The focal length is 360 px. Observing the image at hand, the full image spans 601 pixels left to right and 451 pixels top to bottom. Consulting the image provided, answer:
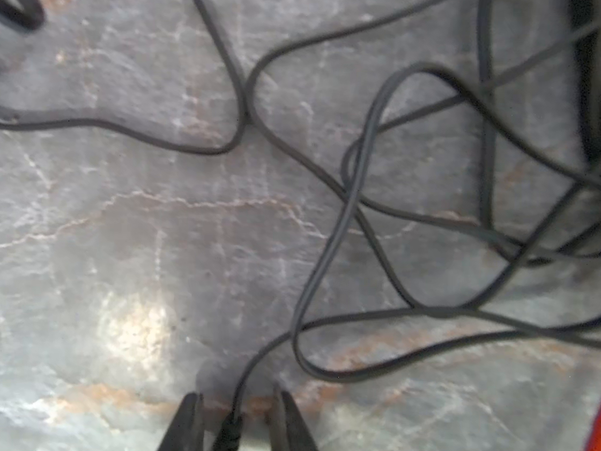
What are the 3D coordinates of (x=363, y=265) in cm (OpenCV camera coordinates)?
(1.4, 0.9, 9.3)

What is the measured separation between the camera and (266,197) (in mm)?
87

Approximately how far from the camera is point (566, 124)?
90 mm

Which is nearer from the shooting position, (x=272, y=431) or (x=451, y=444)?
(x=272, y=431)

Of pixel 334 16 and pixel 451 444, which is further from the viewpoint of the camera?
pixel 451 444

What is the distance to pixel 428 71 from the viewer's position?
0.270ft

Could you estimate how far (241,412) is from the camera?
0.324 ft

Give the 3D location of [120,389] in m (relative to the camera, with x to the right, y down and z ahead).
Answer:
(-0.050, 0.042, 0.094)

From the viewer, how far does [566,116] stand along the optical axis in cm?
9.0

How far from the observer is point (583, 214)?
0.096 meters

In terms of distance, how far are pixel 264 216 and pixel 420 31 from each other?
0.051 m

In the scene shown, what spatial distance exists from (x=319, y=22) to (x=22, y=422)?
0.417 ft

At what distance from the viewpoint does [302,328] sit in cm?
9.5

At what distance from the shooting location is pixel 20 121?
76 mm

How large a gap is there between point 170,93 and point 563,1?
0.086 metres

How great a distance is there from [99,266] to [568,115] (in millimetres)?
114

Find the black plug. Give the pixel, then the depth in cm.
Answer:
[226,440], 9.6 cm
